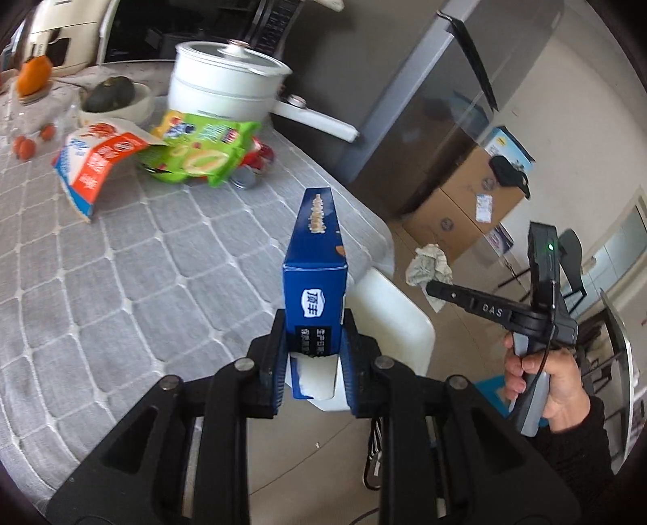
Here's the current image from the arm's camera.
Query: Depth-wise, which is further back, the point at (x=293, y=89) or the point at (x=343, y=103)?
Result: The point at (x=293, y=89)
Query: How far away from the viewer does the blue carton at (x=315, y=259) sit? Answer in cm.
Result: 9.0 centimetres
Query: Does the point at (x=259, y=108) or the point at (x=211, y=323) sit farther from the camera?
Result: The point at (x=259, y=108)
Query: What is the depth value of the point at (x=275, y=172)? Answer in cm.
Result: 45.6 centimetres
Query: Distance, the point at (x=480, y=415) to the blue carton at (x=315, y=259)? Answer in cm.
Result: 7.8 centimetres
Query: what is distance of the point at (x=470, y=345) to the camera
Answer in cm.
Result: 93.7 centimetres
Query: The point at (x=293, y=89) from the point at (x=211, y=323), distance? Answer in cm.
Result: 80.4 centimetres
Query: How far into the scene is the point at (x=480, y=415), counting from the camera? Answer in cm.
Result: 4.9 centimetres
